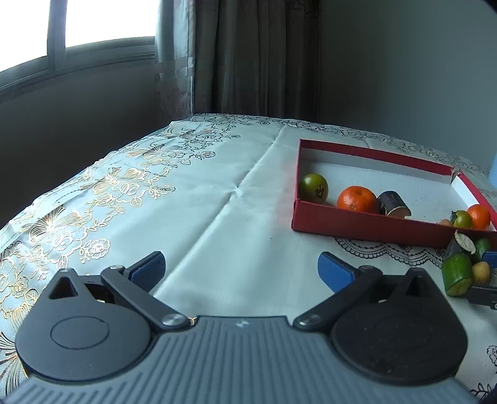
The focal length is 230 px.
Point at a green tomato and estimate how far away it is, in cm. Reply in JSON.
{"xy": [313, 187], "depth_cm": 23.8}
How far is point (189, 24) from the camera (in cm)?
56.7
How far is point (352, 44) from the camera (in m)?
0.958
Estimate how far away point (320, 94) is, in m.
1.223
